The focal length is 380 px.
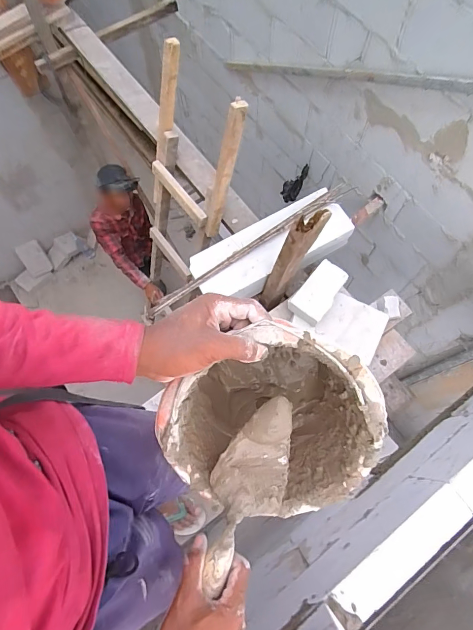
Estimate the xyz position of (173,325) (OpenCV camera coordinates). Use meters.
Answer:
(-0.060, 0.010, 0.365)

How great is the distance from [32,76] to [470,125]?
2250mm

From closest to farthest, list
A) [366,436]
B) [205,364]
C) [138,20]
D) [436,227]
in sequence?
[205,364]
[366,436]
[436,227]
[138,20]

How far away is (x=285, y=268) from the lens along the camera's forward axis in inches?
46.88

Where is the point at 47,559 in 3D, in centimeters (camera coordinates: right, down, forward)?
(-15.6, 20.3, 31.6)

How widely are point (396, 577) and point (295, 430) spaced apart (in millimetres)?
435

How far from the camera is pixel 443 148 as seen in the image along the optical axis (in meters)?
1.26

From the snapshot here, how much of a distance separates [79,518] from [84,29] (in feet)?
7.58

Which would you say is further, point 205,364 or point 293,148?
point 293,148

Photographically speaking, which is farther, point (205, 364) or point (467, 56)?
point (467, 56)

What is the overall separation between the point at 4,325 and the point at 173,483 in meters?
0.39

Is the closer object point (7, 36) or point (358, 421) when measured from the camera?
point (358, 421)

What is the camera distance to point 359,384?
39.7 cm

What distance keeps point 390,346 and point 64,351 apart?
122.0 centimetres

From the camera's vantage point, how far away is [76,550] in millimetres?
373

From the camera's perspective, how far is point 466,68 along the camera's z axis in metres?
1.04

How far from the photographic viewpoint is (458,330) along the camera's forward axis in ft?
5.58

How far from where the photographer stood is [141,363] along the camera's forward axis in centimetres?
37.7

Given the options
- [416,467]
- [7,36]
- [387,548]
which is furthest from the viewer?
[7,36]

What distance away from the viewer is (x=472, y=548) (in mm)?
2147

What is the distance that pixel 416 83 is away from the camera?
1162mm

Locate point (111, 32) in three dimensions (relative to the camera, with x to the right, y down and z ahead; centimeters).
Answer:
(-66.0, -149.0, 201.2)

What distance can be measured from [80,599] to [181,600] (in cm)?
10.0
